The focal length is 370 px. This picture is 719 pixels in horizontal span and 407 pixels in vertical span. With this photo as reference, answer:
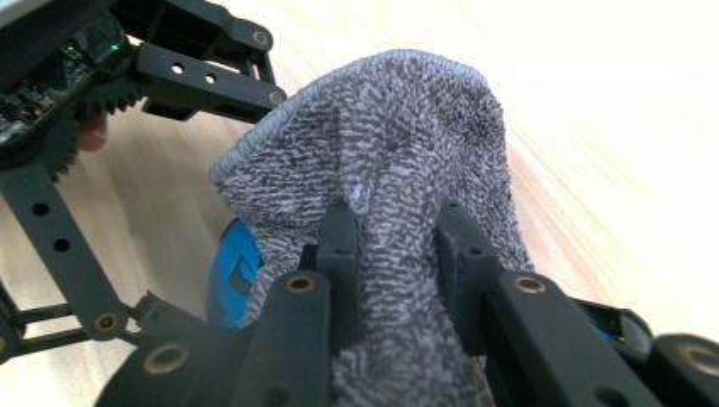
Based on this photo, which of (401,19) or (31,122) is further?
(401,19)

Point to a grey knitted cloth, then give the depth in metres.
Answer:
[399,144], 0.092 metres

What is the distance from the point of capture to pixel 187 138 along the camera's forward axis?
0.18m

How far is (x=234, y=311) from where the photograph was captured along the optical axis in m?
0.12

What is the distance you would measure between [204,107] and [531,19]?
0.20 m

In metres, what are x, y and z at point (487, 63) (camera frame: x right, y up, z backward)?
(0.071, 0.077, -0.203)

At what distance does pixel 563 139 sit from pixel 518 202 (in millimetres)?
46

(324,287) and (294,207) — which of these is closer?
(324,287)

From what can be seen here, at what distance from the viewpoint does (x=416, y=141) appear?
9.2 cm

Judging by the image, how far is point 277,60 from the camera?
0.662 feet

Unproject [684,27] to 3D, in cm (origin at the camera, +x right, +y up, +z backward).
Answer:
(19.3, 10.4, -21.8)

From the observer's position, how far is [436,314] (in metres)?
0.07

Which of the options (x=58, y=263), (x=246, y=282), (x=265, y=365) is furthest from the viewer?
(x=246, y=282)

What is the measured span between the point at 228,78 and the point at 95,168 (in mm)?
97

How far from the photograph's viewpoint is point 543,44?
0.690 ft

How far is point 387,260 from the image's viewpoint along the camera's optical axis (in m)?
0.08

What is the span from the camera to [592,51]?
0.21 metres

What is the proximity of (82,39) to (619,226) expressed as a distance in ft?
0.67
